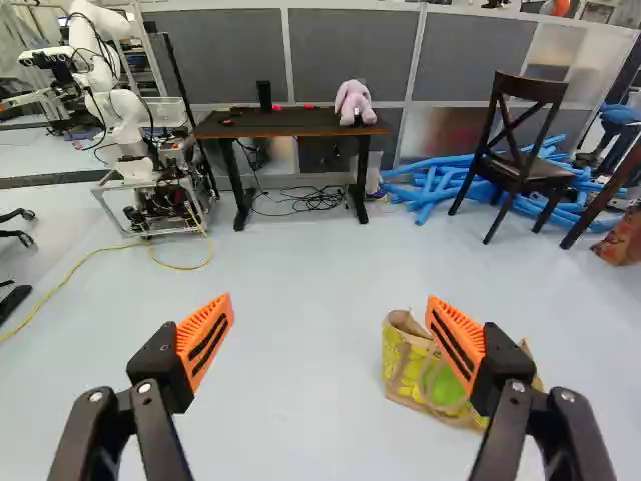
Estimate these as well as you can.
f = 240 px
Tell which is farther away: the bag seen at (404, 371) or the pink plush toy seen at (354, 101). the pink plush toy
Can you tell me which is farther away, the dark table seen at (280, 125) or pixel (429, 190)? pixel (429, 190)
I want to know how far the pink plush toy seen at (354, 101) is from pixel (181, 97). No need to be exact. 1.1 metres
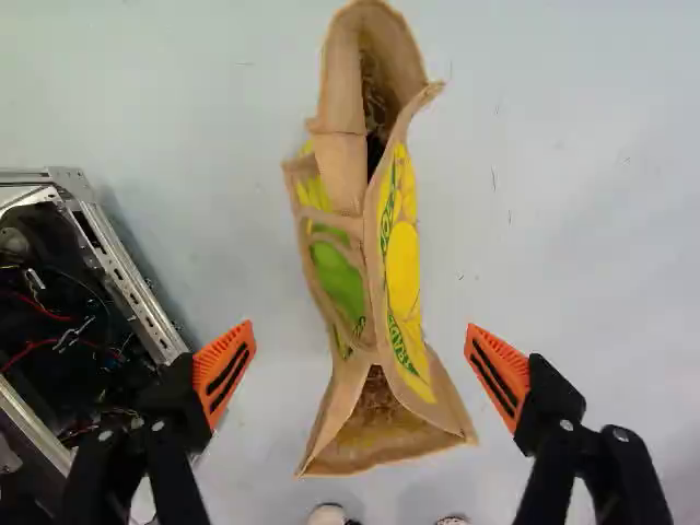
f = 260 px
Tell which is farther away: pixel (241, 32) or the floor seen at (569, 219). the floor seen at (569, 219)
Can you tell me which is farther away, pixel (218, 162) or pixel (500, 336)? pixel (500, 336)
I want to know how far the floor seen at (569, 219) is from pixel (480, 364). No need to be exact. 0.6 metres
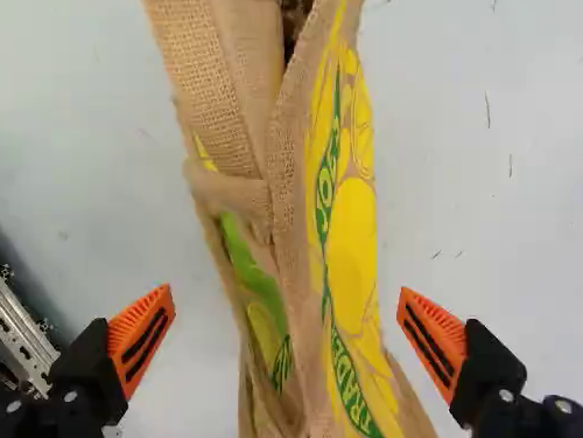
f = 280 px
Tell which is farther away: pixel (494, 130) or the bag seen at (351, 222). pixel (494, 130)
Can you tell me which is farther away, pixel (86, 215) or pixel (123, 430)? pixel (123, 430)
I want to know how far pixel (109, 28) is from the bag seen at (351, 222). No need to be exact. 0.4 metres
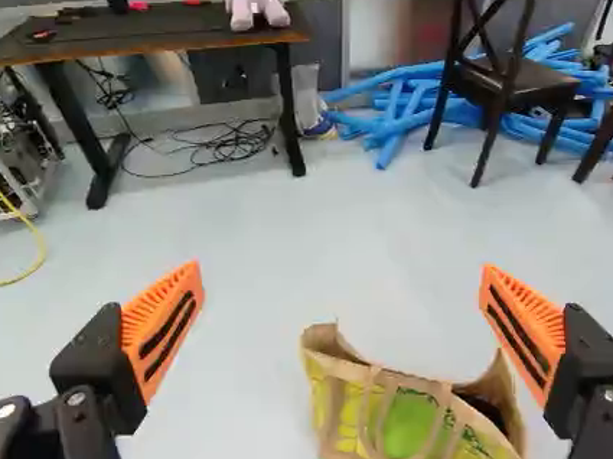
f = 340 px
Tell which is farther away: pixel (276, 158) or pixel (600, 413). pixel (276, 158)
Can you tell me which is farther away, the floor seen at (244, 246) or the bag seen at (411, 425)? the floor
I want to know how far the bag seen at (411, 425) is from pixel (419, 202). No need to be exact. 0.9 metres
